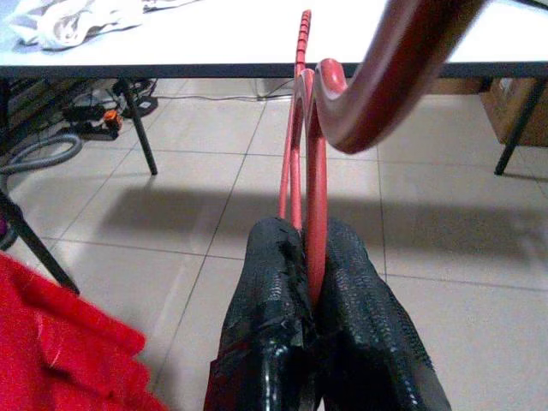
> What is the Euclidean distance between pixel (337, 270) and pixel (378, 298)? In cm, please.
0.9 centimeters
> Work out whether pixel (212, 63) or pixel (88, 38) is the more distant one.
pixel (88, 38)
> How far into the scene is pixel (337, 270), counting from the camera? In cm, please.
6.7 centimeters
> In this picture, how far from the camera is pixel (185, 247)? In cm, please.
110.4 centimeters
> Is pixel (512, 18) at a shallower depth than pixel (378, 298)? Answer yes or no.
no
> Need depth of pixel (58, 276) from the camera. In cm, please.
92.6 centimeters
